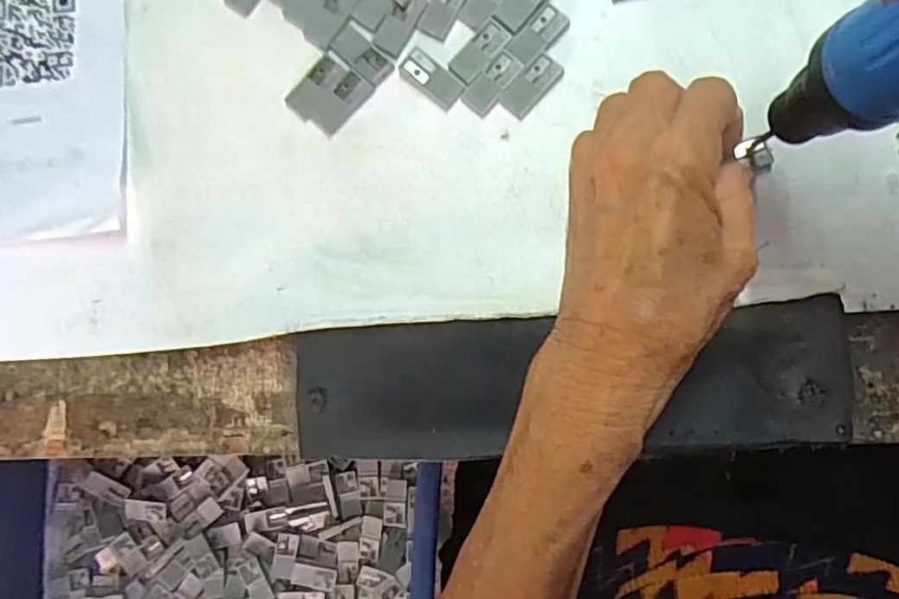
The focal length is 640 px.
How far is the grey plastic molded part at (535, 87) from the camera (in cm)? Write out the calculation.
Opposite edges: (555, 61), (507, 111)
Physical span ≈ 2.9 cm
Apparent span = √((555 - 507)² + (111 - 61)²) = 69 px
Depth = focal length × physical span / apparent span = 640 × 2.9 / 69 = 26.9 cm
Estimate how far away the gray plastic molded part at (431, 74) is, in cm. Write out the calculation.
Opposite edges: (404, 58), (456, 101)
Physical span ≈ 2.9 cm
Apparent span = √((456 - 404)² + (101 - 58)²) = 67 px
Depth = focal length × physical span / apparent span = 640 × 2.9 / 67 = 27.7 cm
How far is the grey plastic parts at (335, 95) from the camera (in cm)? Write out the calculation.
Opposite edges: (349, 70), (305, 121)
Physical span ≈ 2.9 cm
Apparent span = √((349 - 305)² + (121 - 70)²) = 67 px
Depth = focal length × physical span / apparent span = 640 × 2.9 / 67 = 27.7 cm
